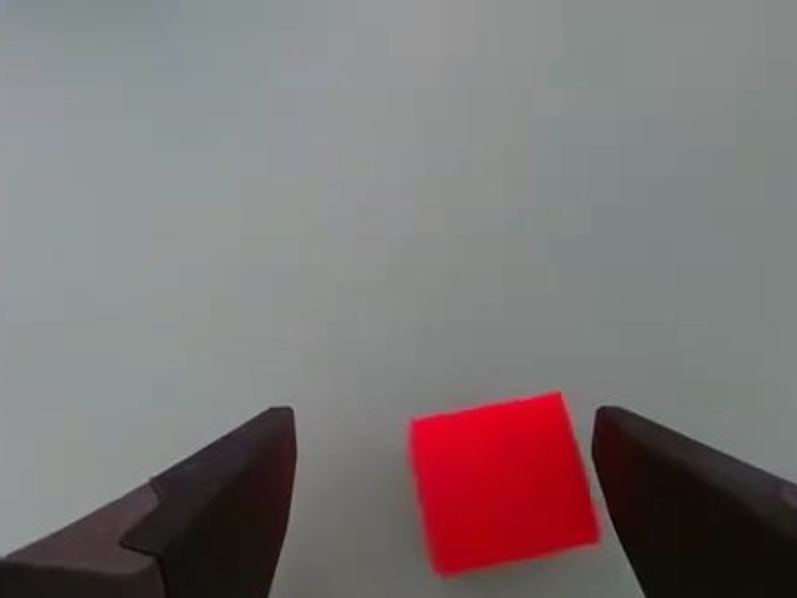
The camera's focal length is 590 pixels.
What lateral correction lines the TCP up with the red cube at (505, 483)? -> right 1.1 centimetres
